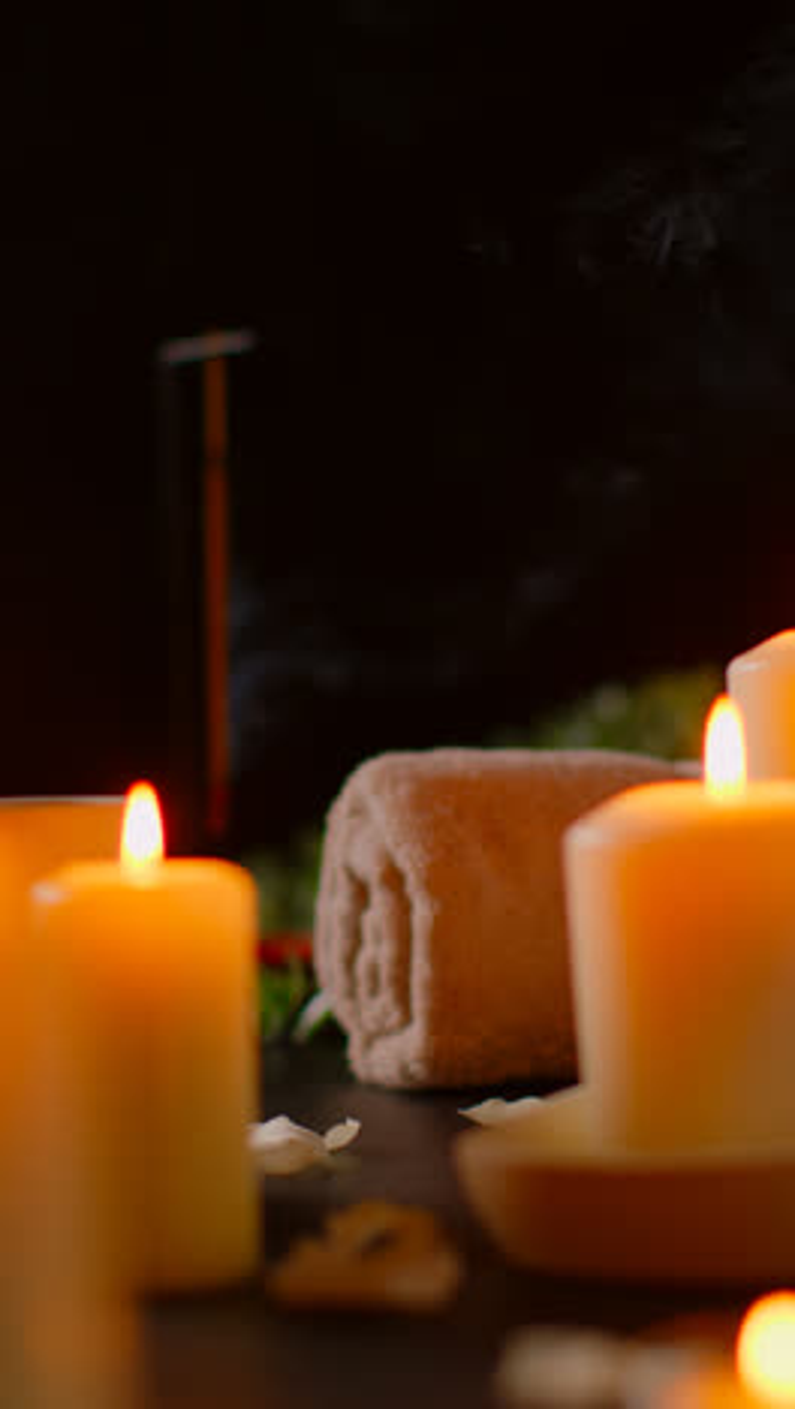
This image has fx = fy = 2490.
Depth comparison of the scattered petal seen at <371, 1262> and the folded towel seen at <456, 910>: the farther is the folded towel.
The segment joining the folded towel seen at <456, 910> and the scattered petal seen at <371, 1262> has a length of 0.25 m.
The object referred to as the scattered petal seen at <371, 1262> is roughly 0.04 m long.
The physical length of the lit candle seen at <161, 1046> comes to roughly 0.11 m.
